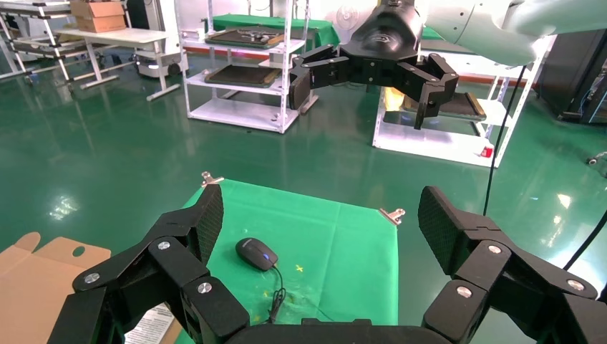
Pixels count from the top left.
### Looking at this photo, what's the depth of pixel [18, 304]?
Pixel [18, 304] sits about 56.5cm away.

### What distance separates pixel [296, 310] from the camera?
I'd say 59.3cm.

### Checking: how far is pixel [19, 312] from my camera right now?
55.3cm, roughly.

